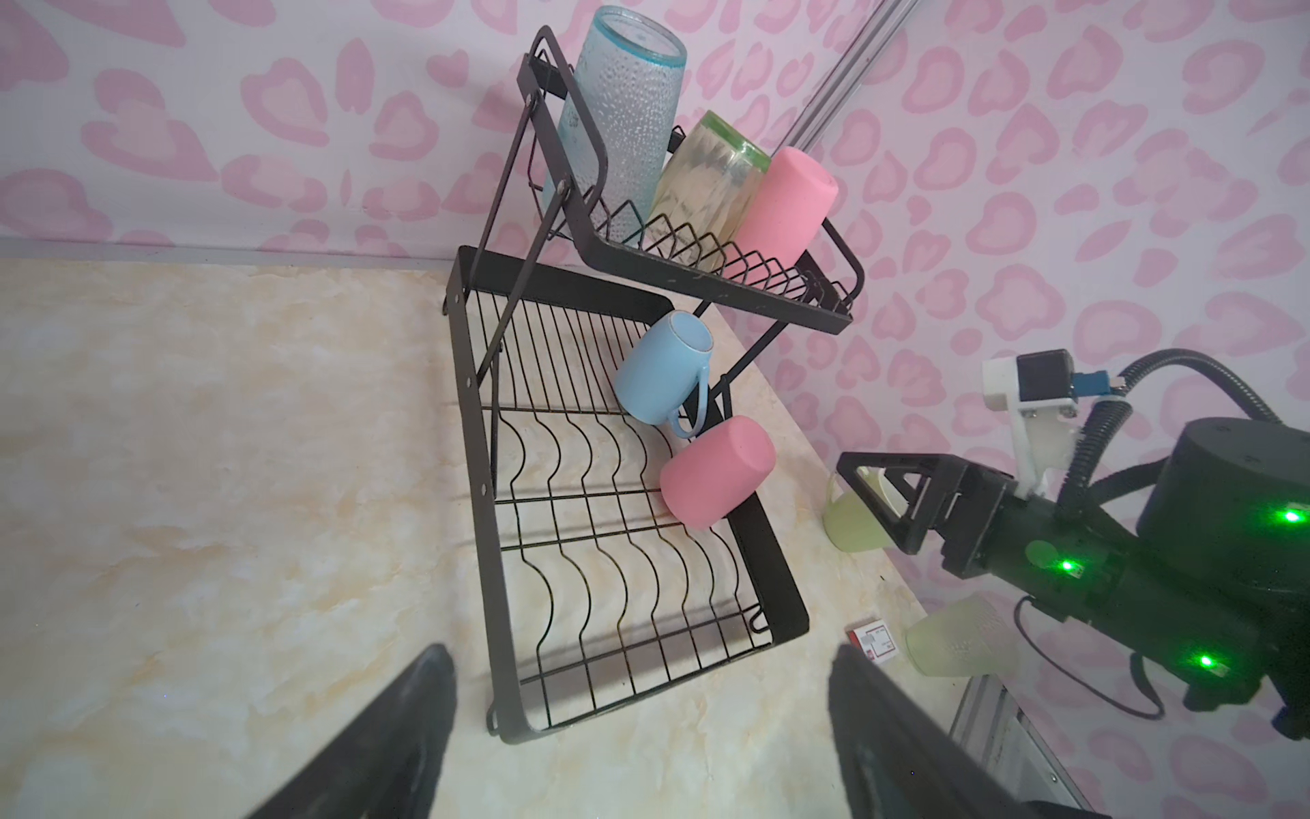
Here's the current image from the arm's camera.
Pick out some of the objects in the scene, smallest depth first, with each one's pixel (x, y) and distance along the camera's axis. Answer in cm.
- clear glass cup: [628, 72], 25.7 cm
- clear glass cup: [705, 192], 34.3 cm
- pink cup: [791, 203], 37.8 cm
- black metal dish rack: [596, 600], 38.5 cm
- pink cup: [721, 468], 42.8 cm
- light blue mug: [672, 359], 47.1 cm
- clear glass cup: [967, 637], 52.9 cm

